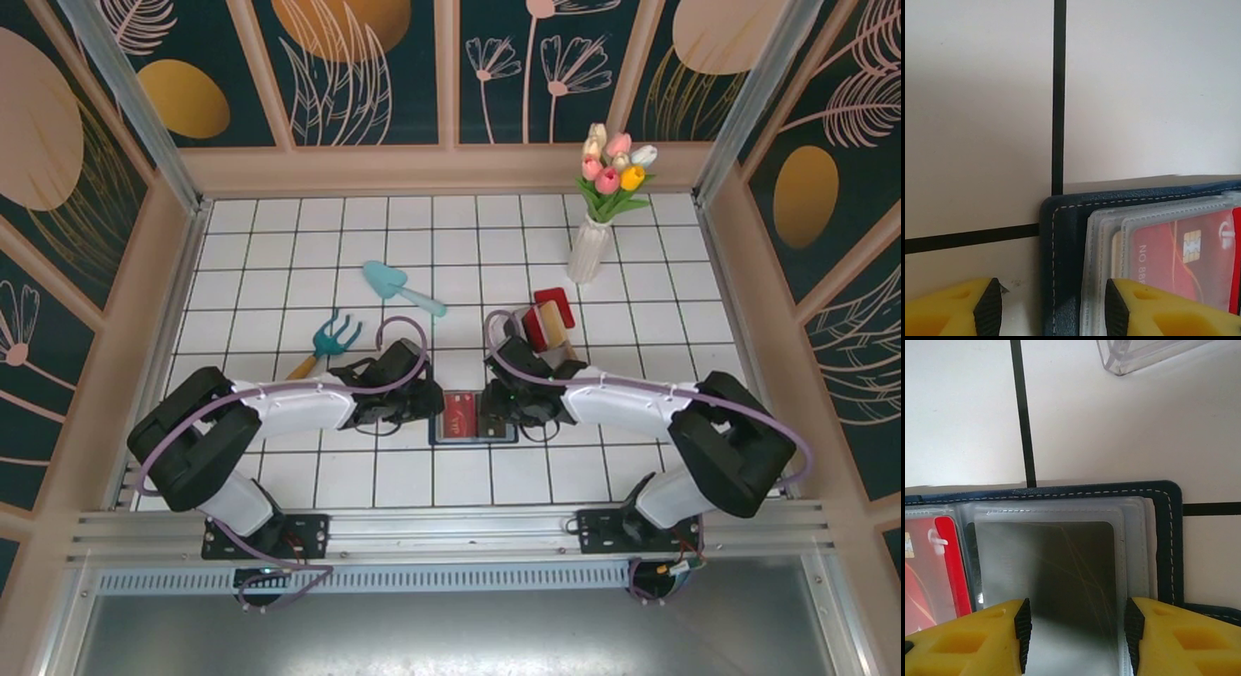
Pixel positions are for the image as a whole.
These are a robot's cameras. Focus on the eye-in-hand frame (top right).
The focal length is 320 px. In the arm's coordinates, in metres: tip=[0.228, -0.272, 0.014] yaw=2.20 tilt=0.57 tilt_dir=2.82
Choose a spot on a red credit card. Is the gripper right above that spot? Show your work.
Red credit card: at (1186, 255)
Where the gripper would land: (1051, 291)
Offset right in the picture ≈ 0.048 m
Offset up in the picture ≈ 0.005 m
Picture right, in the arm's axes = (cos(yaw), sin(yaw)) = (cos(2.20), sin(2.20)) = (-0.589, 0.808)
Picture up, in the arm's axes = (-sin(yaw), cos(yaw)) = (-0.808, -0.589)
Move = offset right · picture right + offset up · picture up = 0.048 · (-0.589, 0.808) + 0.005 · (-0.808, -0.589) = (-0.032, 0.036) m
New position = tip + move = (0.228, -0.272) + (-0.032, 0.036) = (0.196, -0.236) m
Distance to move = √((-0.032)² + 0.036²) = 0.048 m
Lined up (within 0.02 m)? 0.048 ≥ 0.02, so no
